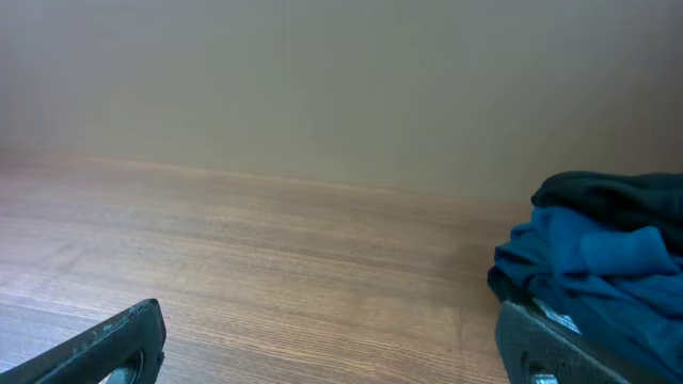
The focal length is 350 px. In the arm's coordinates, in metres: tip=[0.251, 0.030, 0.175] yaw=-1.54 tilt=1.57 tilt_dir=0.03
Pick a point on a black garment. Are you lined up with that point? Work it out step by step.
Black garment: pixel (632, 203)
Where the gripper would land if lowered vertically: below the image
Offset right in the image ≈ 0.248 m
Offset up in the image ≈ 0.187 m
Image right, in the arm's axes = (cos(yaw), sin(yaw)) = (cos(-1.54), sin(-1.54)) = (0.031, -1.000)
Image up, in the arm's axes = (-sin(yaw), cos(yaw)) = (1.000, 0.031)
Move = offset right × image right + offset up × image up = 0.248 × (0.031, -1.000) + 0.187 × (1.000, 0.031) = (0.195, -0.242) m
Goal = tip + move = (0.251, 0.030) + (0.195, -0.242) = (0.446, -0.212) m
Distance to move = √(0.195² + (-0.242)²) = 0.311 m
Lined up (within 0.02 m)? 0.311 ≥ 0.02, so no
